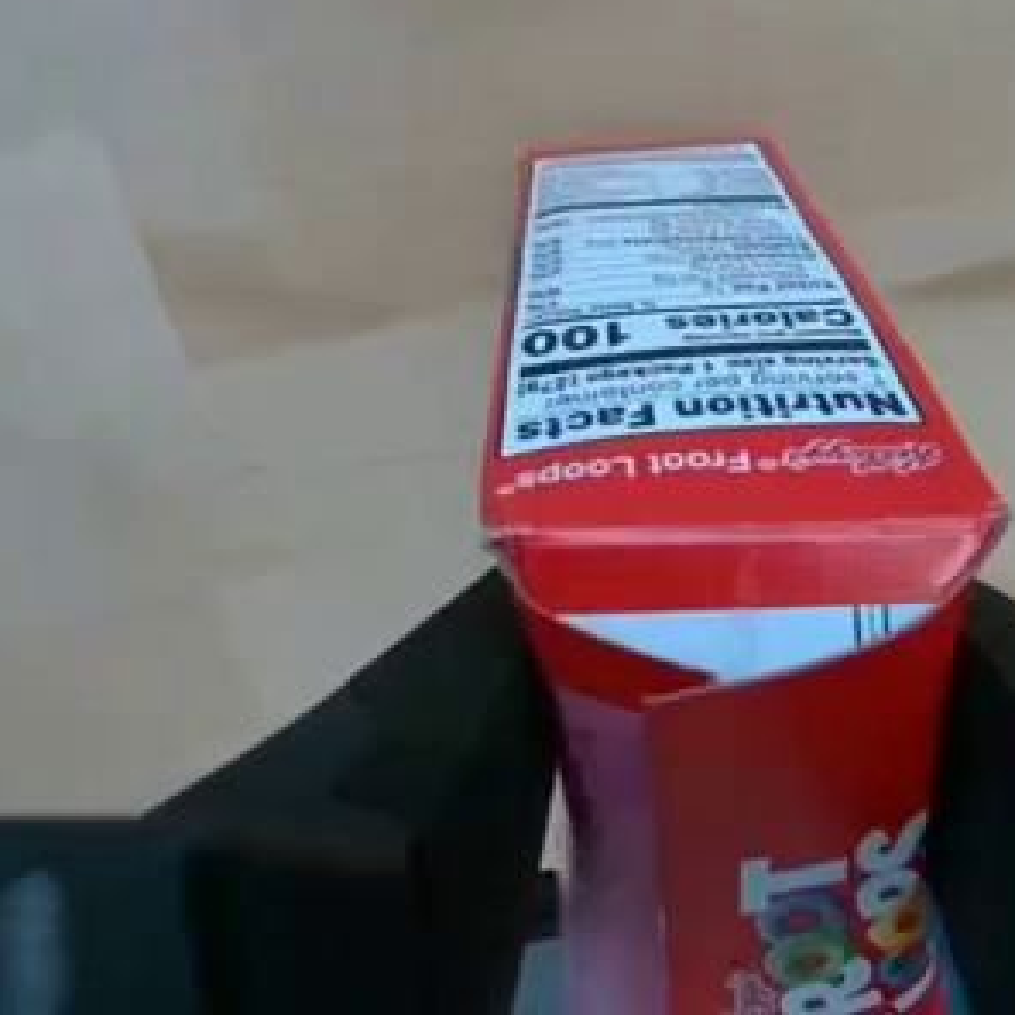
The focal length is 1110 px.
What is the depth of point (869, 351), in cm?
10.4
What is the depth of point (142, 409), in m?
0.205
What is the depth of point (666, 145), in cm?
19.4
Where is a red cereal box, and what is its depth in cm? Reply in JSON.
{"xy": [725, 382], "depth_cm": 10.0}
